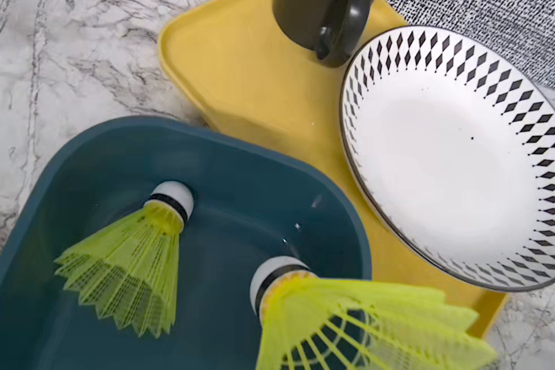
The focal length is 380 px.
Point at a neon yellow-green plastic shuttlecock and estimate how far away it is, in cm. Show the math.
Position in the image: (121, 267)
Edge pixels: (115, 222), (175, 308)
Apparent span = √((175 - 115)² + (308 - 222)²) = 105 px
True span ≈ 5.2 cm
Depth = focal length · true span / apparent span = 380 · 5.2 / 105 = 18.8 cm
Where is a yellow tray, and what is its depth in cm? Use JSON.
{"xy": [265, 96], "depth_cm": 30.5}
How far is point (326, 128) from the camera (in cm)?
30.6
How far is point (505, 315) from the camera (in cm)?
28.4
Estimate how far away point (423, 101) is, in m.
0.33
